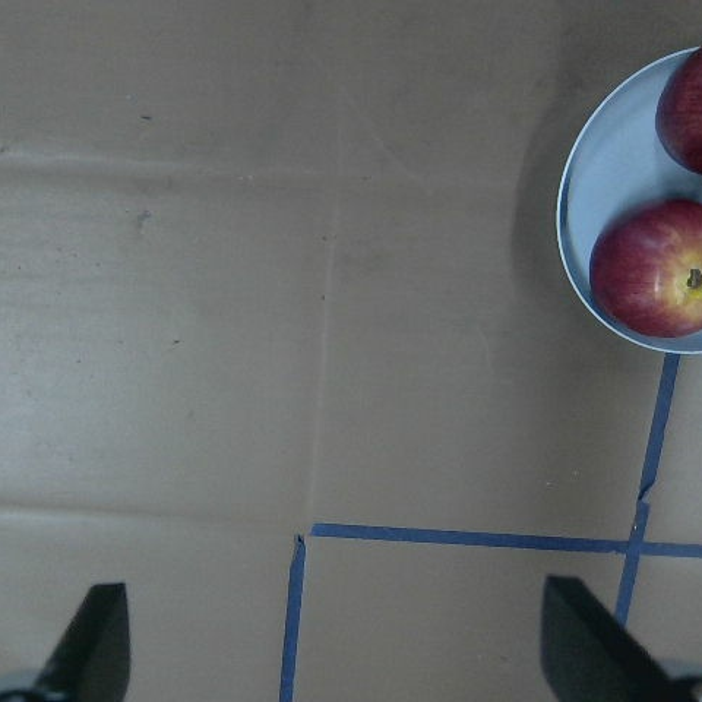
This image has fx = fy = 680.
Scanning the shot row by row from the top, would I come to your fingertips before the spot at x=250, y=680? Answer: Yes.
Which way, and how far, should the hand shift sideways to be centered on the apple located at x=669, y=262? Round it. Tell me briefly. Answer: From here, 8 inches right.
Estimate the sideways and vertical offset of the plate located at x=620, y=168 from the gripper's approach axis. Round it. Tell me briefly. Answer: Go 8 inches right and 6 inches up.
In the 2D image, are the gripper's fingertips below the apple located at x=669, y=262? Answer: Yes.
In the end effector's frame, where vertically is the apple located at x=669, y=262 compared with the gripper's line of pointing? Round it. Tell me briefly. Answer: Around 3 inches up, I think.
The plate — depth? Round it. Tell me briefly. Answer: I'd say 16 inches.
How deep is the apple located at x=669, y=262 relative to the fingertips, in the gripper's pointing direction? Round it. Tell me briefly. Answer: That'd be 8 inches.
